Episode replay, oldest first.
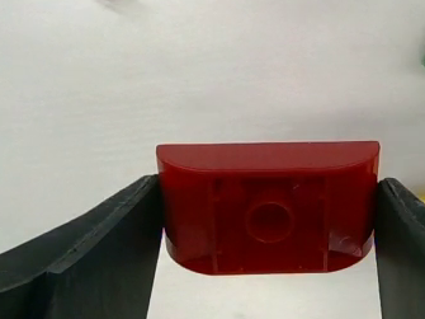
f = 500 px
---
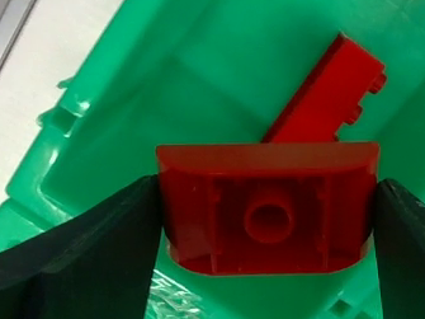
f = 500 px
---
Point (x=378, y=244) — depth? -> 13.1 centimetres
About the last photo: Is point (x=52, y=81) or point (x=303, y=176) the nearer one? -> point (x=303, y=176)
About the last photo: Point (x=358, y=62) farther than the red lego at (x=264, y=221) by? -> 5.7 centimetres
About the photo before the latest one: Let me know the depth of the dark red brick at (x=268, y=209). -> 12.5 centimetres
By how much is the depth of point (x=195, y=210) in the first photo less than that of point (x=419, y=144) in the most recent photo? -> 5.6 centimetres
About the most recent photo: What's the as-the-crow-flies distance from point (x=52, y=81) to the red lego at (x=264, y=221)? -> 15.6 centimetres
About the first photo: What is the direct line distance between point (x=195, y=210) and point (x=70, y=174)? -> 15.3 centimetres
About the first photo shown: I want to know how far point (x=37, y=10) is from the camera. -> 24.0 centimetres
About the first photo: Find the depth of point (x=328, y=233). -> 12.7 centimetres
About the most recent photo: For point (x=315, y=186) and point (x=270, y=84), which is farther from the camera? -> point (x=270, y=84)
